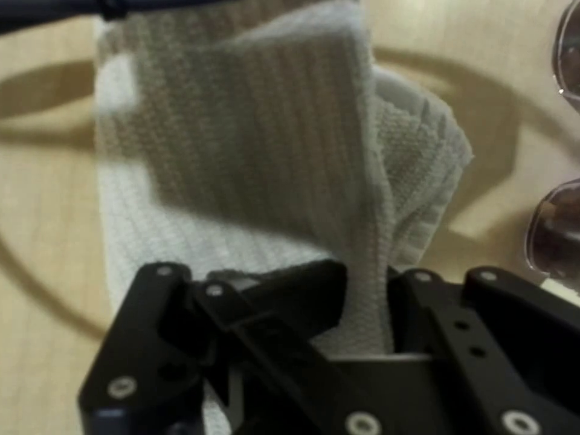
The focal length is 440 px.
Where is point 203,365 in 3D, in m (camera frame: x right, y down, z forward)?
(-0.019, 0.032, 0.094)

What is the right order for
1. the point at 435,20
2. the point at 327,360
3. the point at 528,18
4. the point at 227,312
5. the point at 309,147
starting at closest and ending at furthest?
the point at 327,360 → the point at 227,312 → the point at 309,147 → the point at 435,20 → the point at 528,18

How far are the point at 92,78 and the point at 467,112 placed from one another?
6.47 inches

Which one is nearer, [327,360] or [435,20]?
[327,360]

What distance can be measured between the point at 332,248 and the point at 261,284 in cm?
3.6

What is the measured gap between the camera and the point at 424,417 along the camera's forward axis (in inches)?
3.25

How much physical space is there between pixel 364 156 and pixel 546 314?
0.062m

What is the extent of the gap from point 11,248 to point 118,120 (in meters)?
0.051

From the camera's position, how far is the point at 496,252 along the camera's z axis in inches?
9.94

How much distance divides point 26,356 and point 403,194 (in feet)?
0.445

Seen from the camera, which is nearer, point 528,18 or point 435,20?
point 435,20

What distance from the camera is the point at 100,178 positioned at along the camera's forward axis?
0.421ft

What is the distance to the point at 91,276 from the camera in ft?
0.465

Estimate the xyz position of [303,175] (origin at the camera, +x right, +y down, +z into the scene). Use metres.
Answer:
(0.004, -0.013, 0.137)

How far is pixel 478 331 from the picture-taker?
0.100m

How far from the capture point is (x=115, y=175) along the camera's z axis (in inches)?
5.03

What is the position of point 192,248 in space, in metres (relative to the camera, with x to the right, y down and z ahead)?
(-0.030, 0.009, 0.136)

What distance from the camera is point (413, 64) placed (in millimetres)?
190

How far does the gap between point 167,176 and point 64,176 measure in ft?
0.106

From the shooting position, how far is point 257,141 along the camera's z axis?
0.132m

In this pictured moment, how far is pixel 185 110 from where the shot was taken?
12.4 cm

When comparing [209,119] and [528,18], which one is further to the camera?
[528,18]

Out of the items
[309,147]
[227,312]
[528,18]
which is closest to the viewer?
[227,312]
